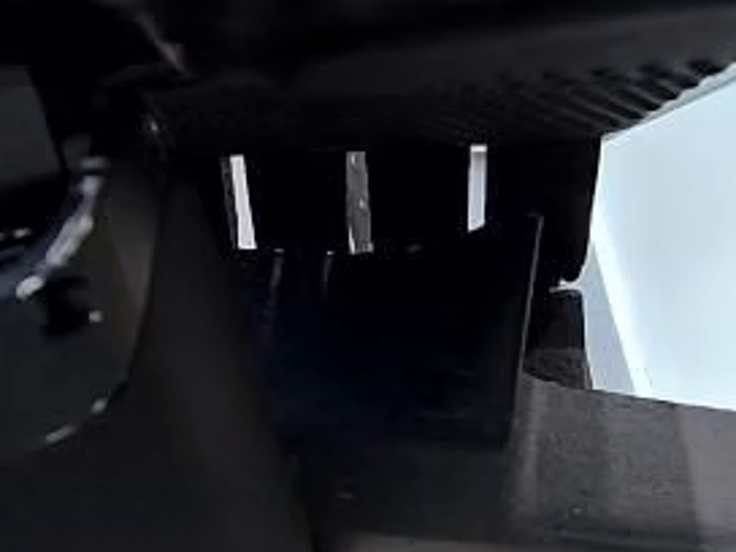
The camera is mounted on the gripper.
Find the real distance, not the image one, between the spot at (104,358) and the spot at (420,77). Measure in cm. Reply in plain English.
Around 3.4 cm.
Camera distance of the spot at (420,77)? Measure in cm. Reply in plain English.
Maybe 6.8 cm.
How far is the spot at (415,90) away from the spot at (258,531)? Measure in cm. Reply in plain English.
Straight line: 4.2 cm.
